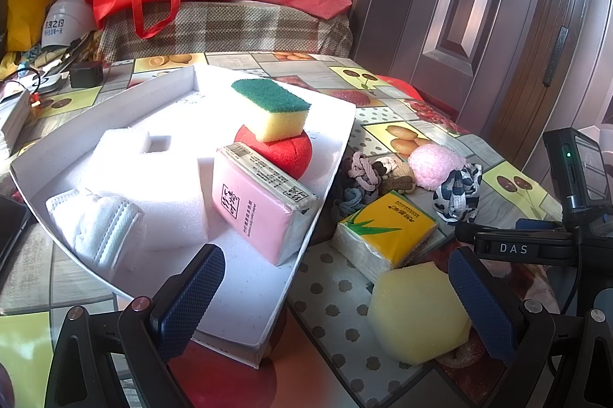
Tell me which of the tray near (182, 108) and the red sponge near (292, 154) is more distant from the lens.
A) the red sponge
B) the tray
B) the tray
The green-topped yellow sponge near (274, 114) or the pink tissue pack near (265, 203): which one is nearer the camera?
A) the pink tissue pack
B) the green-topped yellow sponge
A) the pink tissue pack
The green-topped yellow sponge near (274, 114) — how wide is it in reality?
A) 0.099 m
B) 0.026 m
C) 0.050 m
C) 0.050 m
